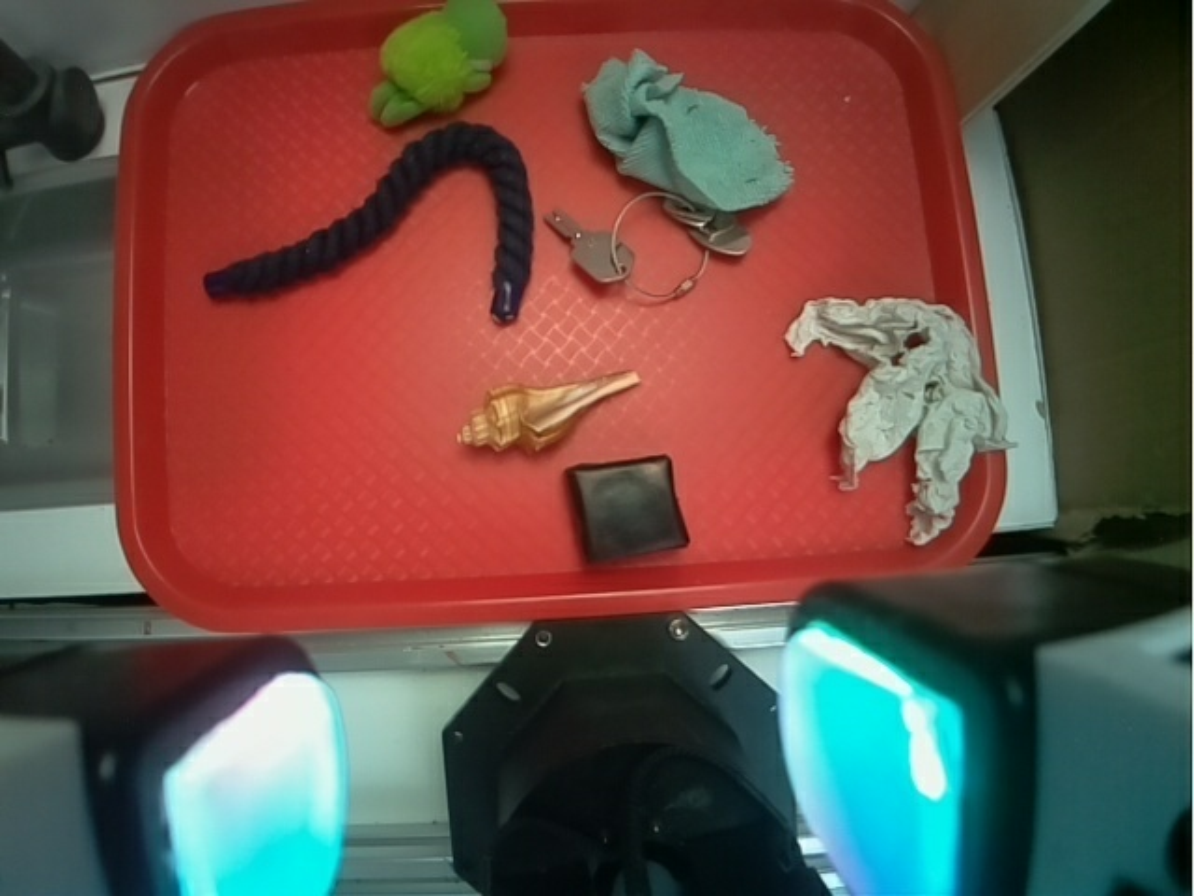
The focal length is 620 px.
physical length of the blue cloth (centimeters):
11.3
the blue cloth range from camera (centimeters):
29.6
